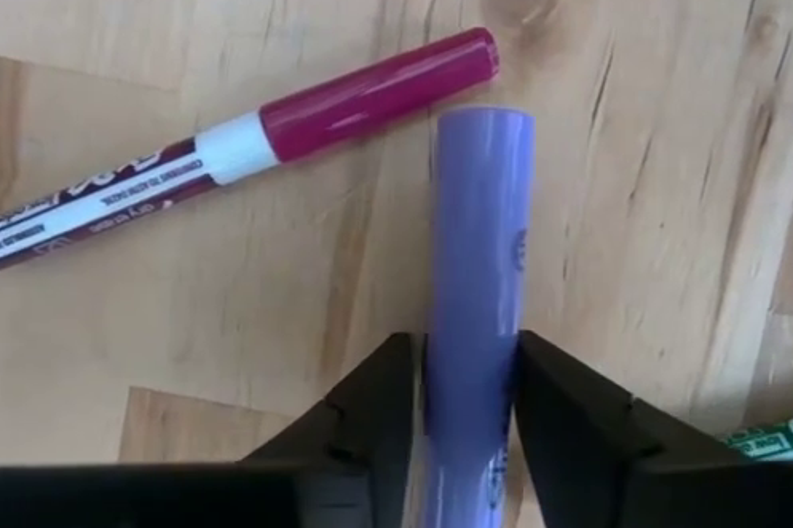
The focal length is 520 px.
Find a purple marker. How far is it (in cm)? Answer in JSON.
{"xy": [484, 134], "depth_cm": 8.4}
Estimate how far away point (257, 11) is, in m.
0.096
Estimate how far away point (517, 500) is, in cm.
10.5
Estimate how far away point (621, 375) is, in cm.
10.3
